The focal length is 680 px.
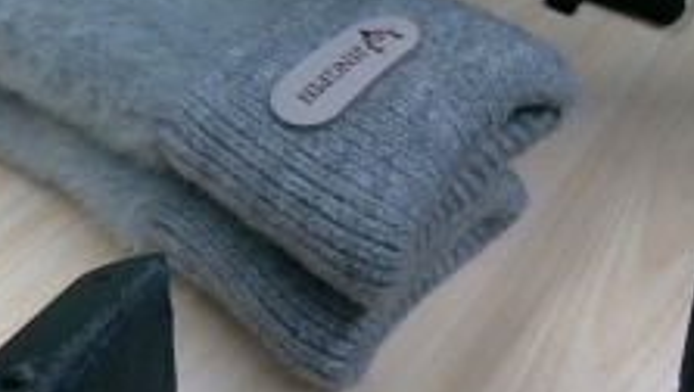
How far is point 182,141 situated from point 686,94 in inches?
8.00

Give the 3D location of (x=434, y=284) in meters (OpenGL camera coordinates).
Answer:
(0.023, -0.023, -0.174)

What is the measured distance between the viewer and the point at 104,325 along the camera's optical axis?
7.5 cm

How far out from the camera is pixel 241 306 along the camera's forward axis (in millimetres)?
153

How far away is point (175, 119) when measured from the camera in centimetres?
14.7

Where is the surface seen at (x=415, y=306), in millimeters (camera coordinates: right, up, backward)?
(18, -28, -171)

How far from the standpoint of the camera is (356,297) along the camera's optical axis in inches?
5.26

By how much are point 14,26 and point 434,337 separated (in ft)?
0.422

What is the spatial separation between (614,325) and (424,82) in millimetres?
91

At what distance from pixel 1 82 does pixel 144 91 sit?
5.1 cm

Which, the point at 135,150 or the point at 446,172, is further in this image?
the point at 135,150

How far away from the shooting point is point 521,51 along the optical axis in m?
0.157

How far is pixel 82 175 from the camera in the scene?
0.567 ft

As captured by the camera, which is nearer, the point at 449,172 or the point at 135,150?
the point at 449,172

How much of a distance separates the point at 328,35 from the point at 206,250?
0.183 feet

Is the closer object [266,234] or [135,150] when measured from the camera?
[266,234]

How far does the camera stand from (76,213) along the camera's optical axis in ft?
0.630

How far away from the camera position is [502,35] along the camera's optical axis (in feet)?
0.524

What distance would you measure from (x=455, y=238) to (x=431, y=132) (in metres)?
0.040

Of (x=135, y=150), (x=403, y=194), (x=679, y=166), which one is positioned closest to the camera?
(x=403, y=194)

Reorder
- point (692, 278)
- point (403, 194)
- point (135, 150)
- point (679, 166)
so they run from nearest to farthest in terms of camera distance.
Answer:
point (403, 194), point (135, 150), point (692, 278), point (679, 166)

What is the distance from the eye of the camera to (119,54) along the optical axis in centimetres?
15.9

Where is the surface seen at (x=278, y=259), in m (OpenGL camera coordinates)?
(-0.015, -0.014, -0.152)
